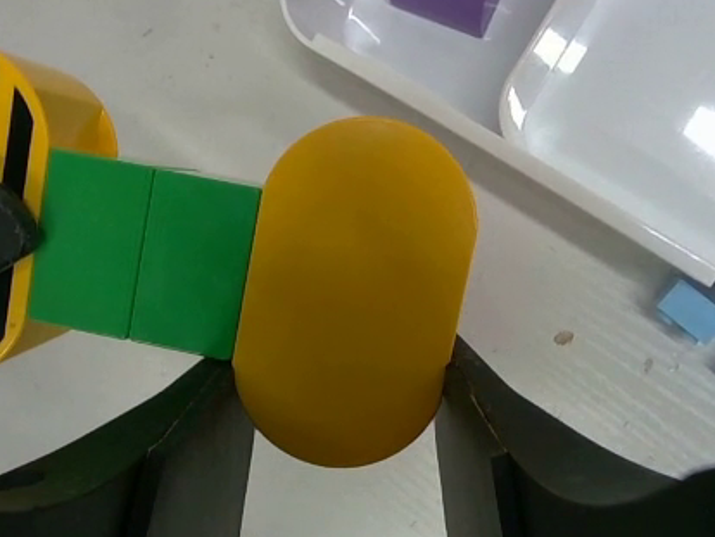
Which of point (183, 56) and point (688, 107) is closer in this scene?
point (688, 107)

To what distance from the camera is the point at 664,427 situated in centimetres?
19.4

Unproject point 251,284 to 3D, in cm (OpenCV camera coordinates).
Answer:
(-1.8, 0.3, 11.8)

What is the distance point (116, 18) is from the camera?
25.3cm

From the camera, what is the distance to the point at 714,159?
0.183 m

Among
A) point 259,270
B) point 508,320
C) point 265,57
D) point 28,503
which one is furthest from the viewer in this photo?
point 265,57

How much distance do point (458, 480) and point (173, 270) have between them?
0.061 meters

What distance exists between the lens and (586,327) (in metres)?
0.200

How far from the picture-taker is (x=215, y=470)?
0.359 ft

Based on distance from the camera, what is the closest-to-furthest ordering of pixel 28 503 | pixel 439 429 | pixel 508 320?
pixel 28 503 < pixel 439 429 < pixel 508 320

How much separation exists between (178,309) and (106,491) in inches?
2.15

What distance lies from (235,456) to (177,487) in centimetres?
3.8

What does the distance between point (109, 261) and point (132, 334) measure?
0.53 inches

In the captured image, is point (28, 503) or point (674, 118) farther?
point (674, 118)

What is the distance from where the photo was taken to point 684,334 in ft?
0.625

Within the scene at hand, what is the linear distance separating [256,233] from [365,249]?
19 millimetres

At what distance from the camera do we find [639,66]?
18.8 cm

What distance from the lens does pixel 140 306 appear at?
12.1 cm

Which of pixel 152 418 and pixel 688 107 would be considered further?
pixel 688 107

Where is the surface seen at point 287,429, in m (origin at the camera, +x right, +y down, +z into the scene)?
(-0.012, 0.028, 0.122)

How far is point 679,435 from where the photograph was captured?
19.2 centimetres

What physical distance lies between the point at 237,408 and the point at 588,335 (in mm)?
116

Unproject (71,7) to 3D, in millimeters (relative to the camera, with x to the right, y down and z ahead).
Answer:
(-109, -100, 260)
